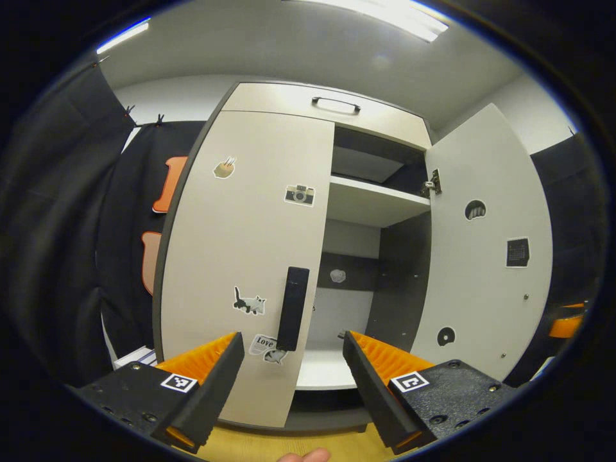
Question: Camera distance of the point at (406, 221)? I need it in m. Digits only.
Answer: 0.510

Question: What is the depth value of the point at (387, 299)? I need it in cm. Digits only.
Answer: 53.3

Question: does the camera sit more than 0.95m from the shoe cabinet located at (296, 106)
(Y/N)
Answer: N

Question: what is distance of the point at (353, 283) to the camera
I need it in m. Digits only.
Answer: 0.636

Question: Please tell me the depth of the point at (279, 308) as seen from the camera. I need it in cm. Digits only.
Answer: 29.8

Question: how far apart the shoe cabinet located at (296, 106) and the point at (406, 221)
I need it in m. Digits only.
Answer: 0.429

